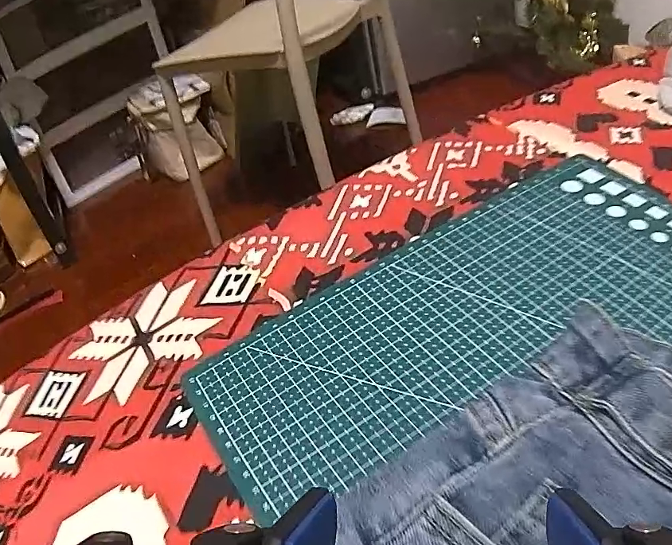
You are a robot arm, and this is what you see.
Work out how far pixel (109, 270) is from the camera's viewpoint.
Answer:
1.38 m
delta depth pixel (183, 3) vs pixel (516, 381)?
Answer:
1.31 m
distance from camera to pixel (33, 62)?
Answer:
1.44 m
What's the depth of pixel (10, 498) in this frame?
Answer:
0.28 m
